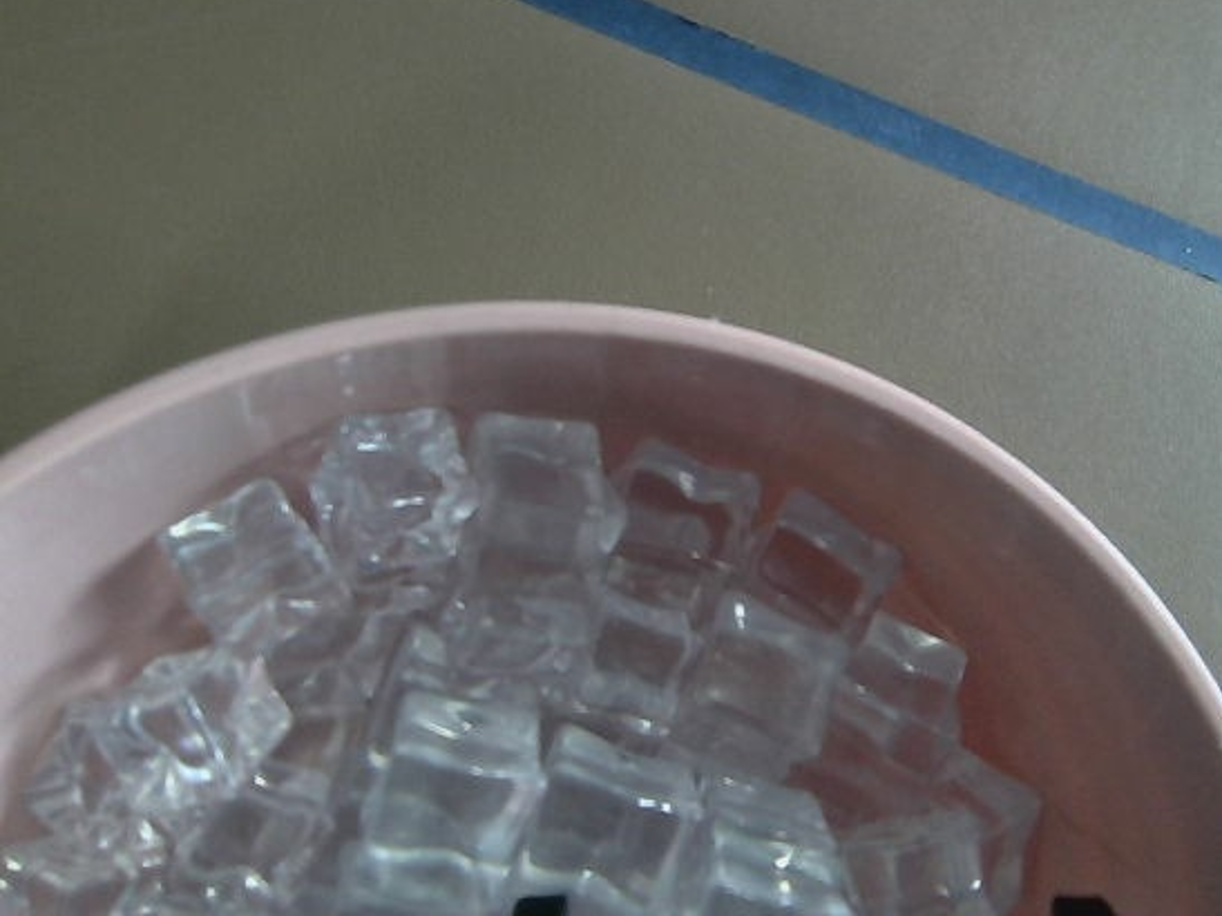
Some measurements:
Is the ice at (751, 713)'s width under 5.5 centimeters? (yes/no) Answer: Yes
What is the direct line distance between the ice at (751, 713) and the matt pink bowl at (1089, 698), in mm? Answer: 52
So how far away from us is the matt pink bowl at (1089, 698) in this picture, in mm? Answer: 156
